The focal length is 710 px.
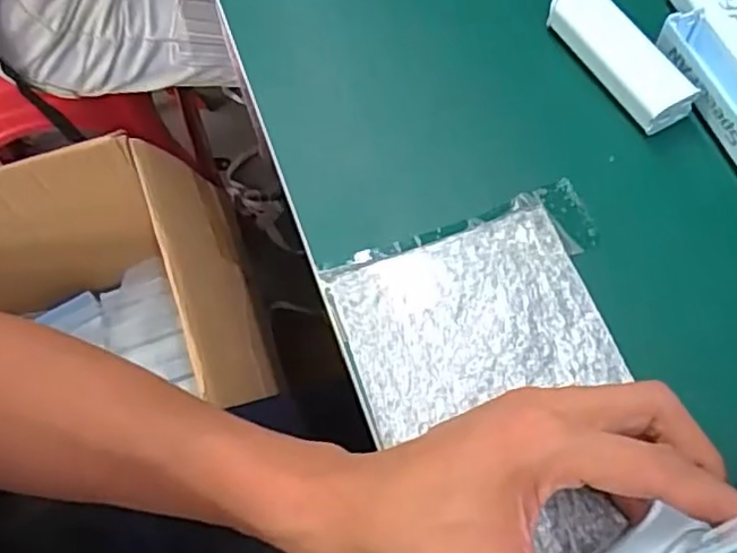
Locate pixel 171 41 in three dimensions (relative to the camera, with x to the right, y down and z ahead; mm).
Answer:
(-197, -240, 709)

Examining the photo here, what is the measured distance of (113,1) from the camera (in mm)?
685

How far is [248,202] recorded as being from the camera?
1204mm

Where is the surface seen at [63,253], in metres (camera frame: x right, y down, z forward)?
(-0.390, -0.034, 0.947)

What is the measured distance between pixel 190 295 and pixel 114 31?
0.273m

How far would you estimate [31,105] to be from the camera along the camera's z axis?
81.5 cm

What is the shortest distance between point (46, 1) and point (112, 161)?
0.192m

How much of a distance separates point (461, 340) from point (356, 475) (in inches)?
3.66

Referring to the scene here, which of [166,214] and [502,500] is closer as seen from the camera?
[502,500]

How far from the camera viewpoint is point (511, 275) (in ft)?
1.191

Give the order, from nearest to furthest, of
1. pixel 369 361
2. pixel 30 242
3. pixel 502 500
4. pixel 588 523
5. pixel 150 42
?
pixel 502 500
pixel 588 523
pixel 369 361
pixel 150 42
pixel 30 242

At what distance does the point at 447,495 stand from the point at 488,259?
14.3cm

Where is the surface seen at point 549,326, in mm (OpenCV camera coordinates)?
(91, 23, 351)

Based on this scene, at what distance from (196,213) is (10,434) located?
19.81 inches

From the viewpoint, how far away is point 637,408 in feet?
0.899

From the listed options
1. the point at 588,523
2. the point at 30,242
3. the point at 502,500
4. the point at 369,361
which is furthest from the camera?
the point at 30,242

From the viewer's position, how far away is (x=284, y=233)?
1207 mm

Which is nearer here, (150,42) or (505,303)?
(505,303)

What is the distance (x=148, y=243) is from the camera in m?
0.971

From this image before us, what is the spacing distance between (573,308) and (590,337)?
17 millimetres

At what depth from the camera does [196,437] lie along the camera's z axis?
0.317m

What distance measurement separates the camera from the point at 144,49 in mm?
720

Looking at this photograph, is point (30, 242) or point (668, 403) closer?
point (668, 403)
